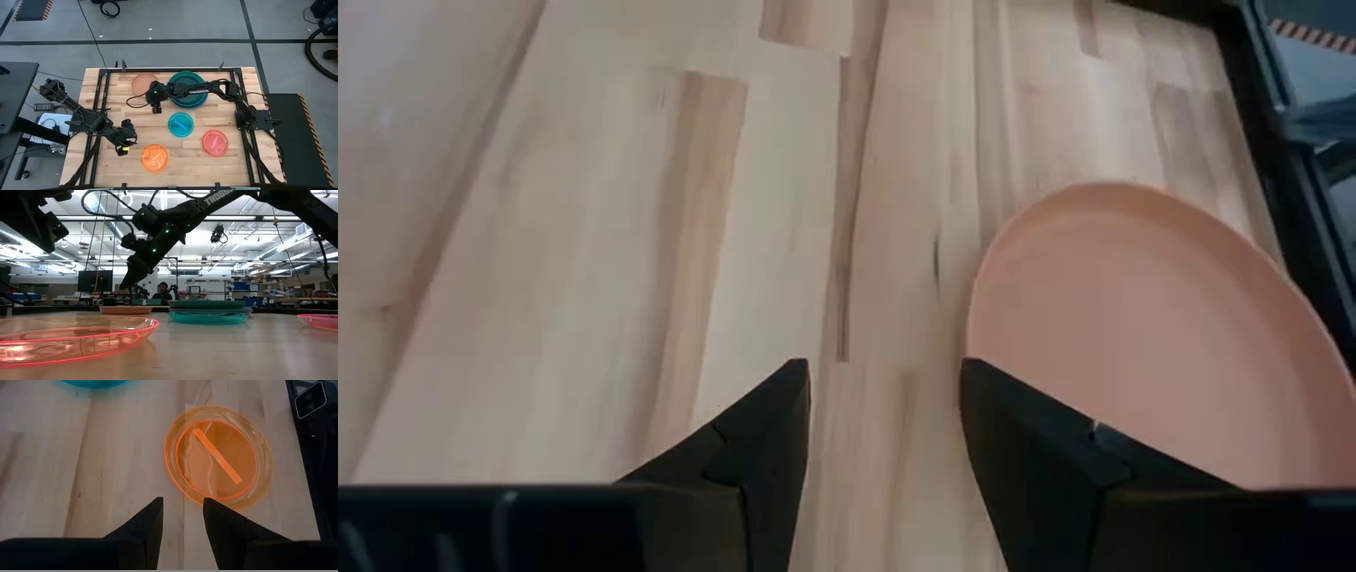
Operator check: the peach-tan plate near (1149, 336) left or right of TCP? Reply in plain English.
Confirmed: right.
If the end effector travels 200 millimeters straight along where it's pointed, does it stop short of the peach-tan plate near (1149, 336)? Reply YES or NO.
NO
